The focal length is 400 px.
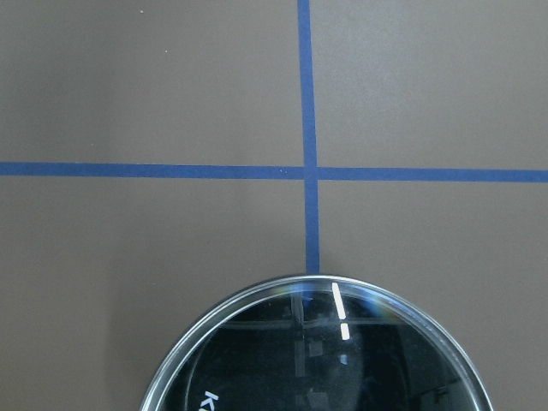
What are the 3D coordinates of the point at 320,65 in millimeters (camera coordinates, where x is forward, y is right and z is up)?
(317, 37, 113)

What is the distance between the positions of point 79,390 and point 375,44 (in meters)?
0.337

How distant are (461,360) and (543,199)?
0.174m

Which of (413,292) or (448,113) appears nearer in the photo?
(413,292)

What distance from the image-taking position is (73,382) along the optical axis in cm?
26.5

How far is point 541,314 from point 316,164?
20.0cm

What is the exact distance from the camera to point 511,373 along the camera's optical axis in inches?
11.18

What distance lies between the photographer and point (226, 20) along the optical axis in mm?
319

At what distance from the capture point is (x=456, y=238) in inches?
11.77

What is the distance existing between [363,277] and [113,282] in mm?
178

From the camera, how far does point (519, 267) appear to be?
29.8cm

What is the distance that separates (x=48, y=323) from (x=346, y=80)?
11.09 inches

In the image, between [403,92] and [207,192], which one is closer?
[207,192]

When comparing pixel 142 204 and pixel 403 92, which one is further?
pixel 403 92

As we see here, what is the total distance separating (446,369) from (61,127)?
303 millimetres

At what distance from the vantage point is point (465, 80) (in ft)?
1.056

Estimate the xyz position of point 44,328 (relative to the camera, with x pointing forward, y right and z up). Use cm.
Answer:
(27.0, -15.7, -8.3)

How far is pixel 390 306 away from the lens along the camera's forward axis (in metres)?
0.217

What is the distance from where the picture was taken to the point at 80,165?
29.1 cm

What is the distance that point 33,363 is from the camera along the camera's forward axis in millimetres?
266

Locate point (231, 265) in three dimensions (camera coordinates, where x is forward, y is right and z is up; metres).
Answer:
(0.285, -0.030, -0.042)
